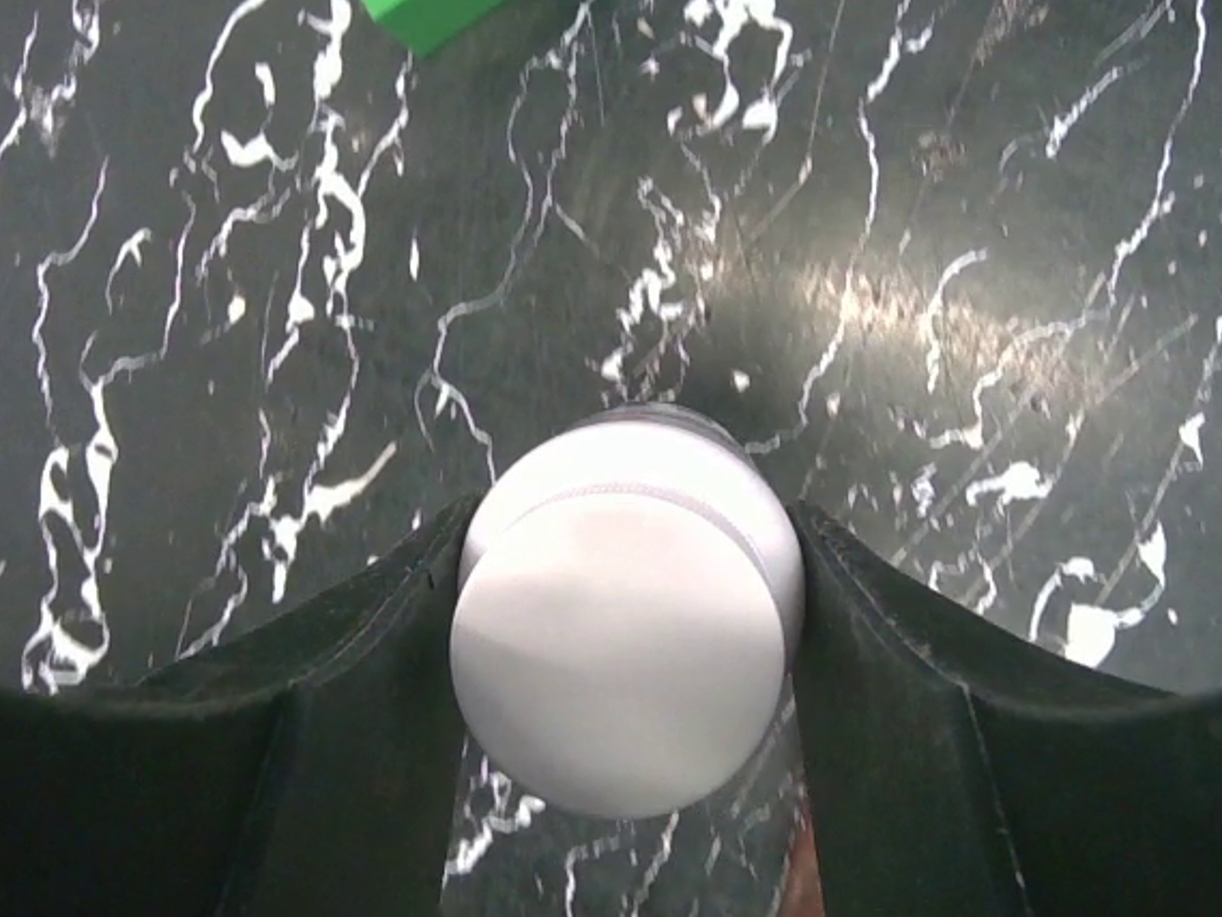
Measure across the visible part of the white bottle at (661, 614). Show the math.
Physical size ≈ 4.6 cm
Edges: (460, 587), (798, 633)
Apparent size = √((798 − 460)² + (633 − 587)²) = 341 px
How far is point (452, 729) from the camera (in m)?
0.117
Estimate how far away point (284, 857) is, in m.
0.065
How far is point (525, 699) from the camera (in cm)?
10.0
